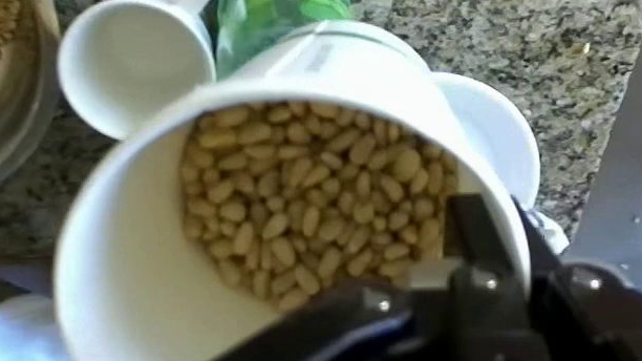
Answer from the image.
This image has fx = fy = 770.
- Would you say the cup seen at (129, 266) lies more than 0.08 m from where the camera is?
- yes
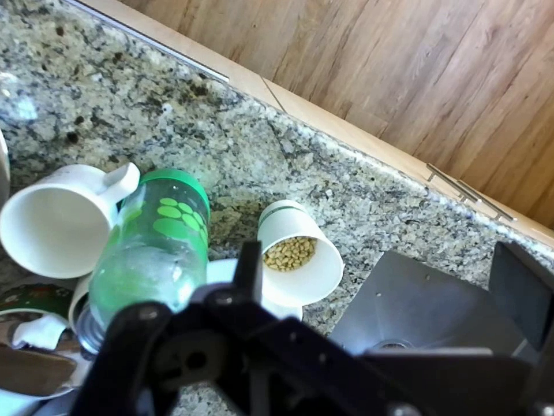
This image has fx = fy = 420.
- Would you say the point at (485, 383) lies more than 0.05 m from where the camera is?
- yes
